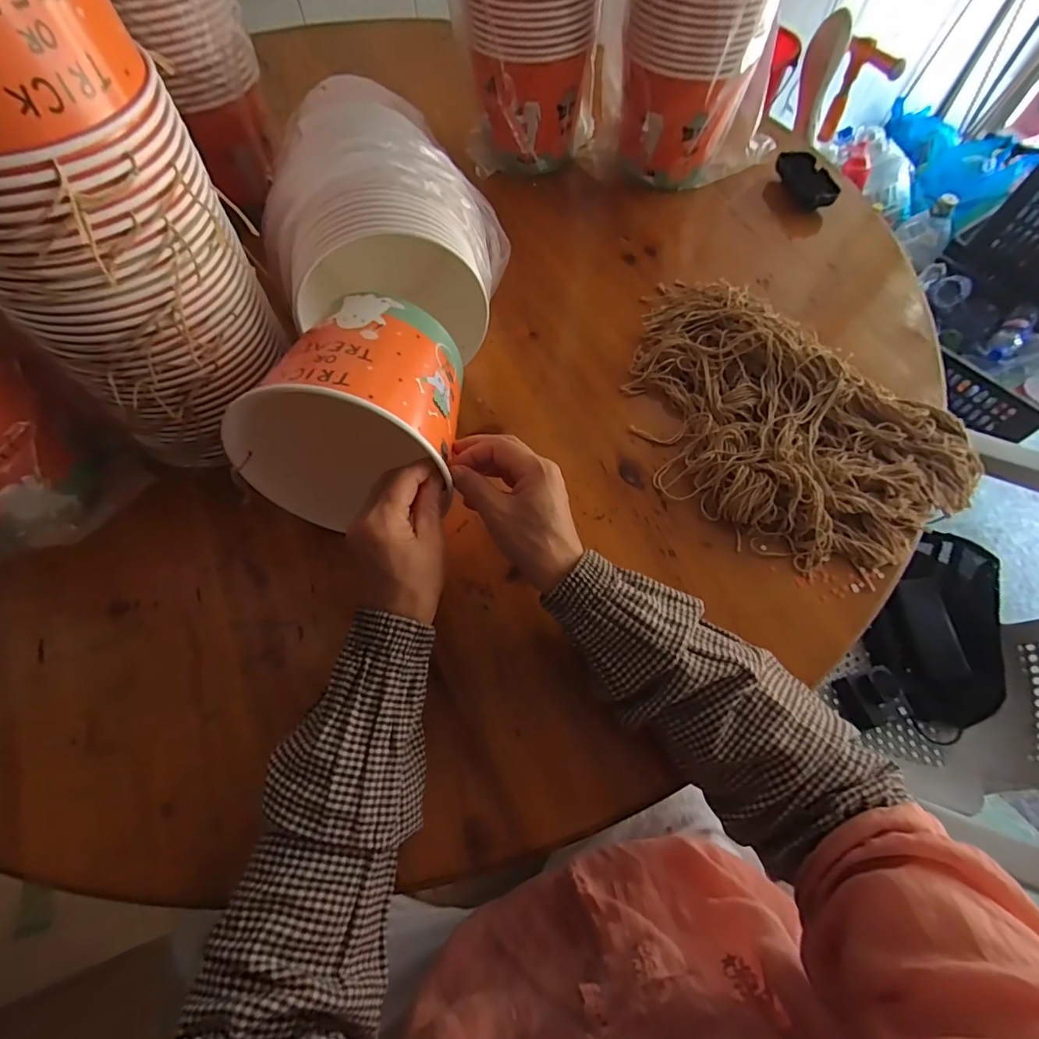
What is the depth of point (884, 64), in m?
1.130
